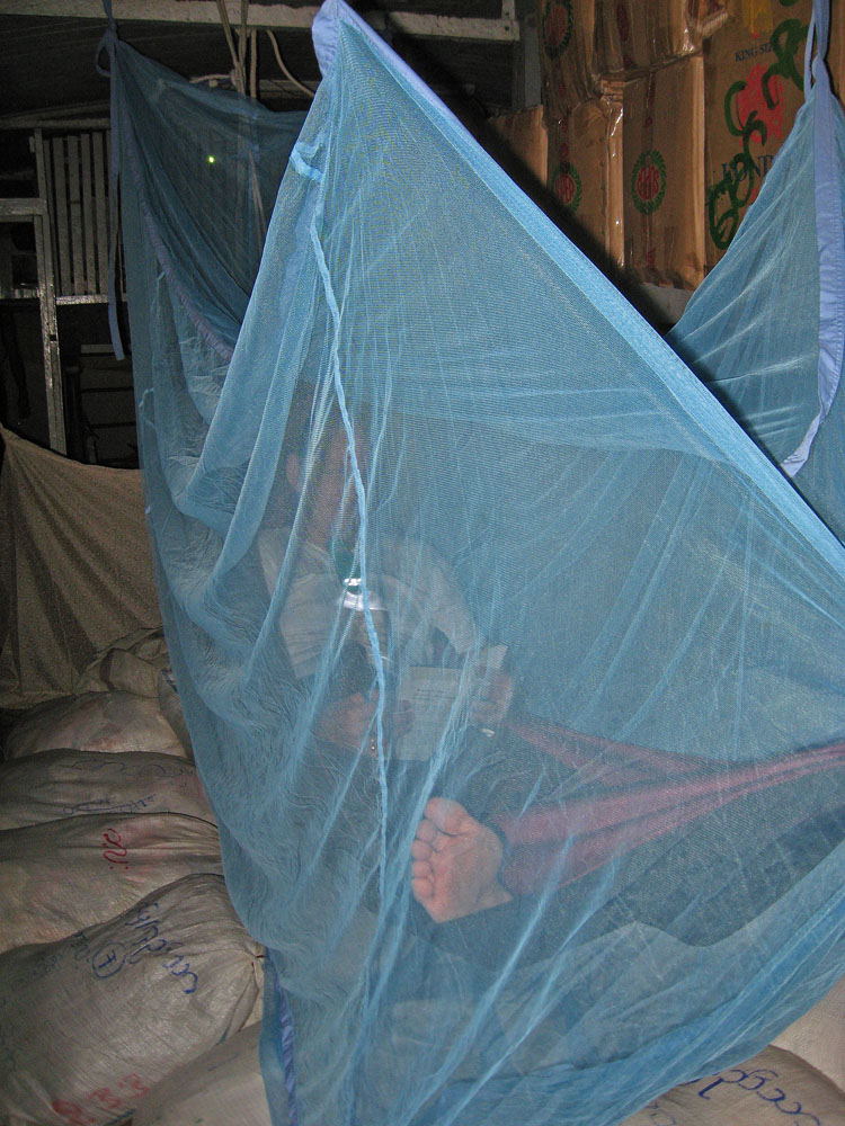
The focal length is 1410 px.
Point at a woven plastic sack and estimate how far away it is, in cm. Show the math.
Location: (127, 664)
Opposite edges: (76, 688), (166, 648)
Apparent size = √((166 - 76)² + (688 - 648)²) = 98 px
Real size ≈ 31.1 cm
Depth = focal length · real size / apparent size = 1410 · 31.1 / 98 = 447.5 cm
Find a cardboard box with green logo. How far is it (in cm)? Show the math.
Location: (665, 175)
Opposite edges: (663, 283), (669, 64)
Apparent size = √((669 - 663)² + (283 - 64)²) = 219 px
Real size ≈ 56.6 cm
Depth = focal length · real size / apparent size = 1410 · 56.6 / 219 = 364.4 cm
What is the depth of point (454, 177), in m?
2.28
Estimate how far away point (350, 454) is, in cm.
235.4
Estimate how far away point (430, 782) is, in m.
2.39
